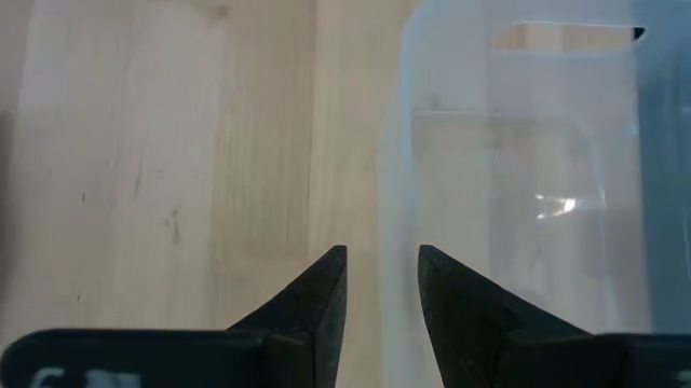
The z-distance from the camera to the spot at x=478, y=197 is 18.5 cm.
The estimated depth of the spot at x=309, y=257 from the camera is 17.3 cm.
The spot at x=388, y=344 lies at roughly 17.3 cm from the camera.
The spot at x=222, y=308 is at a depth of 16.6 cm.
